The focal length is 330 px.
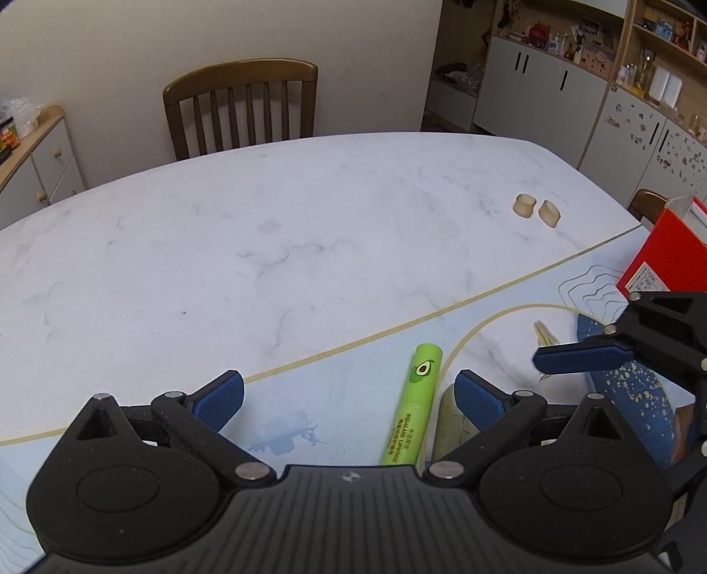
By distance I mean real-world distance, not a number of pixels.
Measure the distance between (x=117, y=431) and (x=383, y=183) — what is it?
329 mm

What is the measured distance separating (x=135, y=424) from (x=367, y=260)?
20.5 cm

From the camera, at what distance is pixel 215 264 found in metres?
0.240

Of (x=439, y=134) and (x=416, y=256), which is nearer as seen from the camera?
(x=416, y=256)

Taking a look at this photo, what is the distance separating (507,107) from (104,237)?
2554mm

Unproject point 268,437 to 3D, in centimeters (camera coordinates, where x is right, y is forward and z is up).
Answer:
(-4.4, 16.1, -7.6)

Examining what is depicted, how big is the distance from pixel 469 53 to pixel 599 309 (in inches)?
117.46

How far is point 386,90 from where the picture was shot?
1.062m

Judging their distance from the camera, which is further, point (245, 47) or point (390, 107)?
point (390, 107)

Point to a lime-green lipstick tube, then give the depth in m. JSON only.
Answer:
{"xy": [420, 411], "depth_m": 0.162}

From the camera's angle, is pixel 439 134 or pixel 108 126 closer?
pixel 439 134

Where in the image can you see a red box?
(663, 261)

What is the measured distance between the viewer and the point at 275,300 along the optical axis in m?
0.223

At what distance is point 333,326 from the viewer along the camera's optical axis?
213 mm

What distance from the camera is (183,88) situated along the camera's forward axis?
67.0 cm

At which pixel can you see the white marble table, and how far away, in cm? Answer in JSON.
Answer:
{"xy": [265, 230], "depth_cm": 27.1}

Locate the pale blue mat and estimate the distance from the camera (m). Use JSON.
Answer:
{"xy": [309, 398], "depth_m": 0.179}

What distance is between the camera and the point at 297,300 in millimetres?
225

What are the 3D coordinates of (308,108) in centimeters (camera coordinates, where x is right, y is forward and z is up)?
(-12.9, 89.1, 56.8)

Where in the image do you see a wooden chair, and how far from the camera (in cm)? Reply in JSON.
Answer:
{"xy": [241, 76], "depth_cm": 74.8}

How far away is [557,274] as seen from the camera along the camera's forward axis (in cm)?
27.0

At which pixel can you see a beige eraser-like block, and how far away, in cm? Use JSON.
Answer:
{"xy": [446, 428], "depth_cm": 15.7}

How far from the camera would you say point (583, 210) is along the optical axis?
0.370 metres
